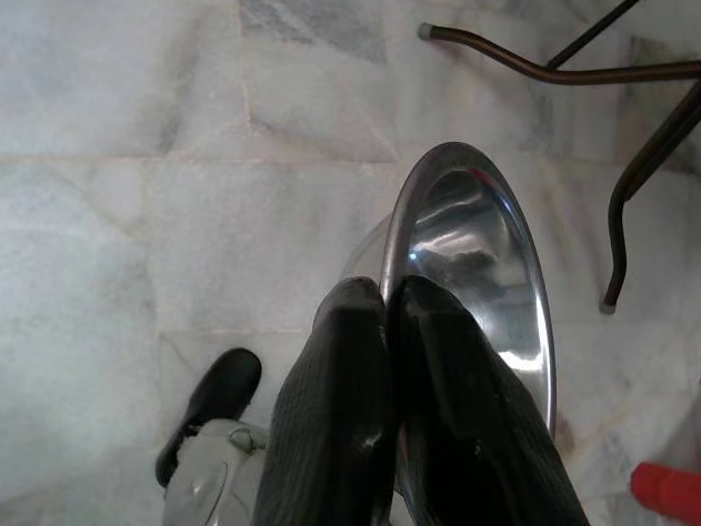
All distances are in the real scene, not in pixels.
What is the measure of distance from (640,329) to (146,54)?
1019 millimetres

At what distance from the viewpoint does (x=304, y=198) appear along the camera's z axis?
27.43 inches

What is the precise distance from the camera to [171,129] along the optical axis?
64.7cm

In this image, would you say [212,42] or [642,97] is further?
[642,97]

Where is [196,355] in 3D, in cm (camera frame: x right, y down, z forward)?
(-21.2, 12.8, 61.9)

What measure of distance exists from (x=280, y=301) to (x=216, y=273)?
100 millimetres

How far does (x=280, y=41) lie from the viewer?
721mm

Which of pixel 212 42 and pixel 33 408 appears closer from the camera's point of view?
pixel 33 408

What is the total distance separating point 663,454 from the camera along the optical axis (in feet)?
2.914

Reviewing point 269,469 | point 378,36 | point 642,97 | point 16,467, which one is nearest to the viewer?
point 269,469

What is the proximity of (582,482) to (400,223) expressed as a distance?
3.072 feet

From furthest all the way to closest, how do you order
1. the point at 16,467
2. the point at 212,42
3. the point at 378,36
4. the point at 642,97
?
the point at 642,97 → the point at 378,36 → the point at 212,42 → the point at 16,467

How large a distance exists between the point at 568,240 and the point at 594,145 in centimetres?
22.0

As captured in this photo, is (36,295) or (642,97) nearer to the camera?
(36,295)

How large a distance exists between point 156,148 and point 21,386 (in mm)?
351

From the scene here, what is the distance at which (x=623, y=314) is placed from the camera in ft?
2.928

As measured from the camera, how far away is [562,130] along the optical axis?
2.951ft

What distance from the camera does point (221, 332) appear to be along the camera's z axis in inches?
24.89

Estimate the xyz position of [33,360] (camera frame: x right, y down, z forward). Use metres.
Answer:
(-0.396, 0.122, 0.563)

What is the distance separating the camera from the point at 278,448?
61 mm

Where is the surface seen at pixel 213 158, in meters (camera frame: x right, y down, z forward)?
(-0.200, -0.154, 0.660)

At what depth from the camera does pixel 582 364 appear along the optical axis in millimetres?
851
